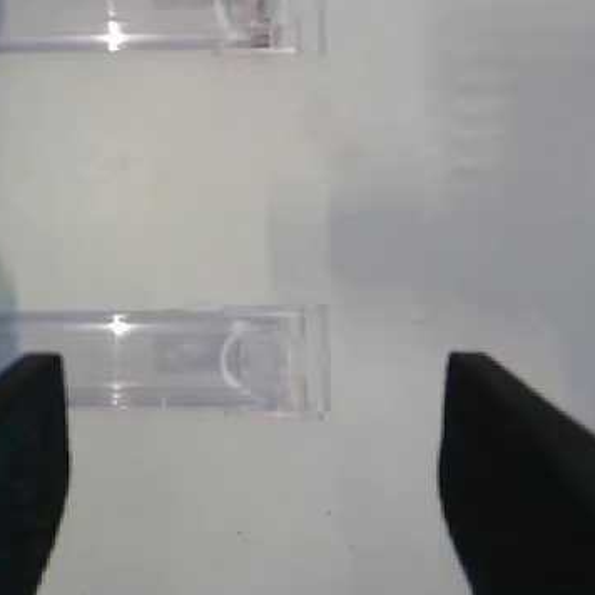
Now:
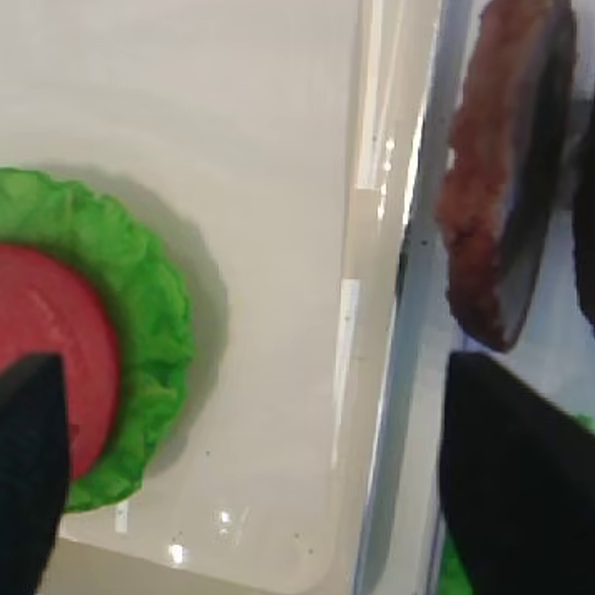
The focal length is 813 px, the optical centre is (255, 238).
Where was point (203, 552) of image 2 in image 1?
out of view
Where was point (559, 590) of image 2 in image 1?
on the gripper
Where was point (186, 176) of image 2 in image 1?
out of view
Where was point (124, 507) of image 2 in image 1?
out of view
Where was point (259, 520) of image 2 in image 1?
out of view
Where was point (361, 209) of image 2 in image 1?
out of view
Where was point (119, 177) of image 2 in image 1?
out of view
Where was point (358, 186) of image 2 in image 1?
out of view
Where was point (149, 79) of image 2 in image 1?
out of view
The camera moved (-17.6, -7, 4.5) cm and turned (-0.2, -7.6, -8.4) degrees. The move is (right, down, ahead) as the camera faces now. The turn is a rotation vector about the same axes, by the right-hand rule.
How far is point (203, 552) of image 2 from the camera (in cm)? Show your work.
Match in image 1: out of view, so can't triangulate
Depth by eye ~ 29.2 cm
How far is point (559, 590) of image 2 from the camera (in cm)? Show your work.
Match in image 1: it moves with the camera, so can't triangulate
Depth by eye ~ 8.2 cm
